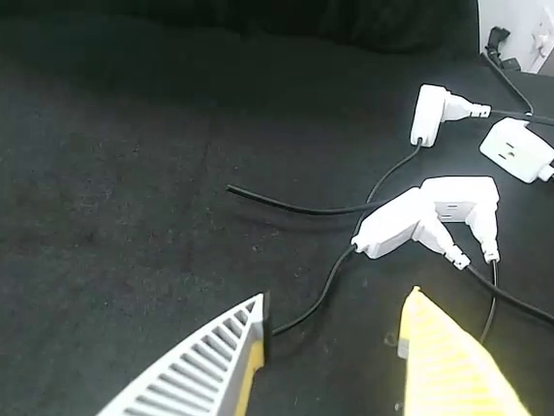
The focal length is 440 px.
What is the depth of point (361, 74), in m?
0.401
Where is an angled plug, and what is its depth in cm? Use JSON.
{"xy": [430, 107], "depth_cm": 34.3}
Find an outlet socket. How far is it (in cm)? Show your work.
Position in the image: (515, 148)
Edges: (491, 128), (553, 173)
Apparent size = sqrt((553 - 491)^2 + (173 - 128)^2) = 77 px
Real size ≈ 5.6 cm
Depth = focal length * real size / apparent size = 440 * 5.6 / 77 = 32.0 cm
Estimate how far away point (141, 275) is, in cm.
26.1
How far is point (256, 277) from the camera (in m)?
0.268
